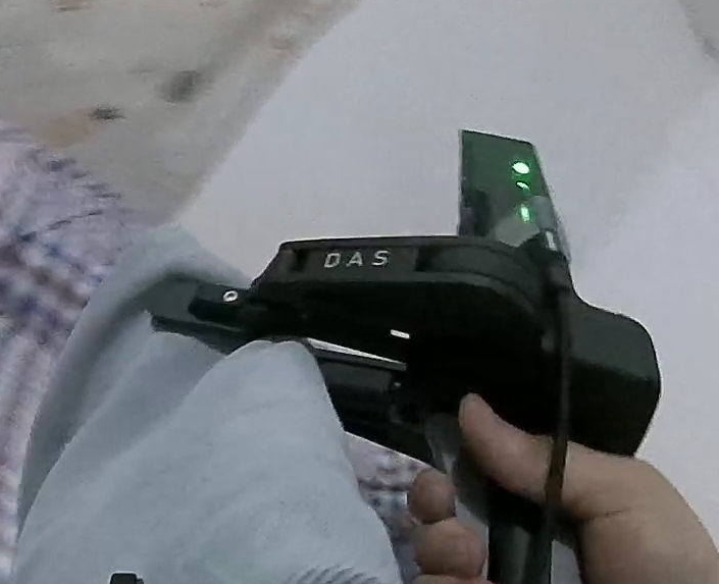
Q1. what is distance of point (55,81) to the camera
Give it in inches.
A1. 50.0

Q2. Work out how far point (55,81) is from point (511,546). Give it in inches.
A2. 56.3

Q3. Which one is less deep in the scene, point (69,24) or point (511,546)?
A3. point (511,546)

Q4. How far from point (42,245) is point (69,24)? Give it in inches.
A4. 27.6

